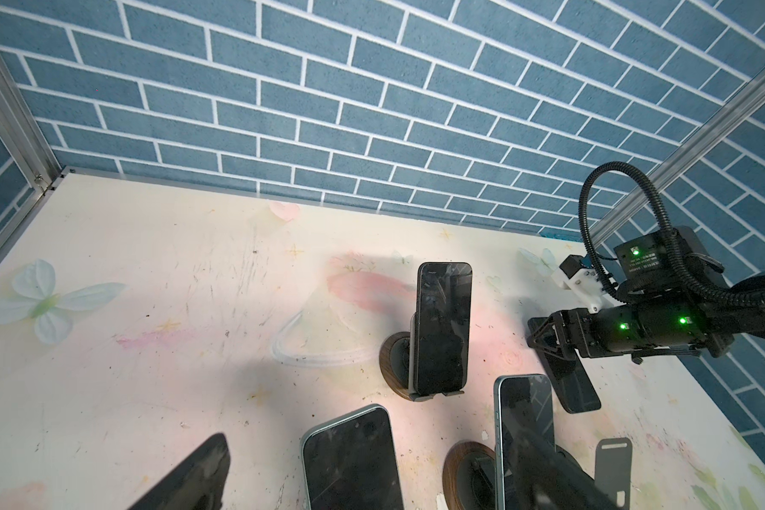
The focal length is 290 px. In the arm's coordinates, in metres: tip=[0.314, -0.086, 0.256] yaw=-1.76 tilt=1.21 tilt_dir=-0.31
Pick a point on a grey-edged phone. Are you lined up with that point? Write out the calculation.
Grey-edged phone: at (522, 393)
Where the gripper would land if it went straight down: (304, 501)
Error right in the picture ≈ 0.198 m
Error up in the picture ≈ 0.082 m
Picture right, in the arm's axes = (cos(yaw), sin(yaw)) = (cos(-1.76), sin(-1.76)) = (-0.188, -0.982)
Picture up, in the arm's axes = (-sin(yaw), cos(yaw)) = (0.982, -0.188)
Move = error right · picture right + error up · picture up = 0.198 · (-0.188, -0.982) + 0.082 · (0.982, -0.188) = (0.043, -0.210) m
New position = tip + move = (0.314, -0.086) + (0.043, -0.210) = (0.357, -0.296) m
Distance to move = √(0.043² + (-0.210)²) = 0.214 m
Lined up (within 0.02 m)? 0.214 ≥ 0.02, so no
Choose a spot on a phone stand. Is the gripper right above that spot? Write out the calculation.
Phone stand: at (394, 352)
Where the gripper would land if it went straight down: (304, 501)
Error right in the picture ≈ 0.116 m
Error up in the picture ≈ 0.169 m
Picture right, in the arm's axes = (cos(yaw), sin(yaw)) = (cos(-1.76), sin(-1.76)) = (-0.188, -0.982)
Picture up, in the arm's axes = (-sin(yaw), cos(yaw)) = (0.982, -0.188)
Move = error right · picture right + error up · picture up = 0.116 · (-0.188, -0.982) + 0.169 · (0.982, -0.188) = (0.144, -0.146) m
New position = tip + move = (0.314, -0.086) + (0.144, -0.146) = (0.458, -0.232) m
Distance to move = √(0.144² + (-0.146)²) = 0.205 m
Lined up (within 0.02 m)? 0.205 ≥ 0.02, so no
